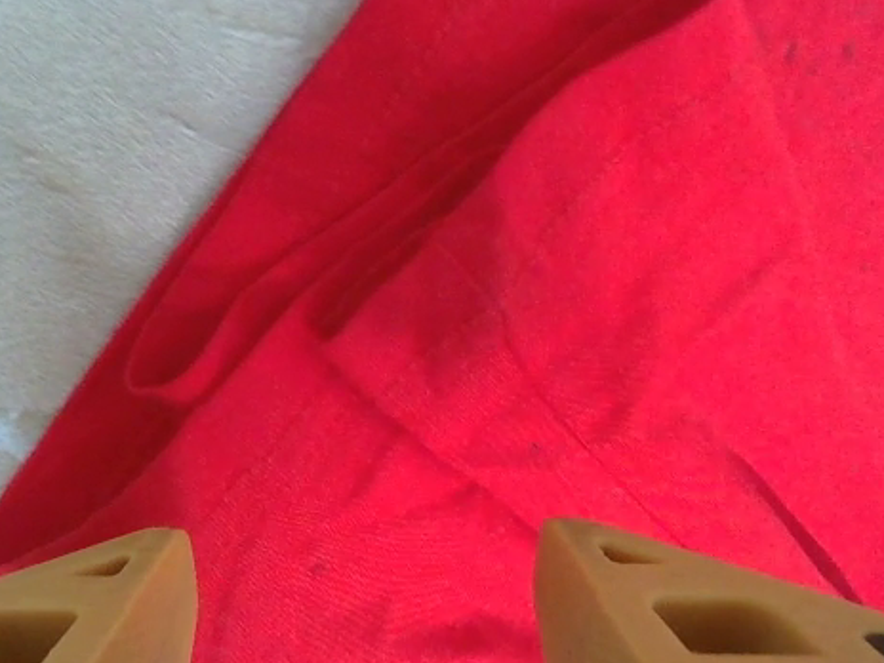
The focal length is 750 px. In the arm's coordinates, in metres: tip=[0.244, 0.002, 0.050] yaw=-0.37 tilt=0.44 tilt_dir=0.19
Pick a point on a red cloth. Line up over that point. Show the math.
Red cloth: at (543, 260)
Spot straight below the gripper: (280, 442)
Gap right in the picture ~ 0.050 m
Gap up in the picture ~ 0.029 m
Picture right, in the arm's axes = (cos(yaw), sin(yaw)) = (cos(-0.37), sin(-0.37)) = (0.932, -0.362)
Picture up, in the arm's axes = (-sin(yaw), cos(yaw)) = (0.362, 0.932)
Move = gap right * picture right + gap up * picture up = 0.050 * (0.932, -0.362) + 0.029 * (0.362, 0.932) = (0.057, 0.009) m
New position = tip + move = (0.244, 0.002) + (0.057, 0.009) = (0.301, 0.011) m
Distance to move = sqrt(0.057**2 + 0.009**2) = 0.058 m
Lined up before moving (within 0.02 m)? 0.058 >= 0.02, so no
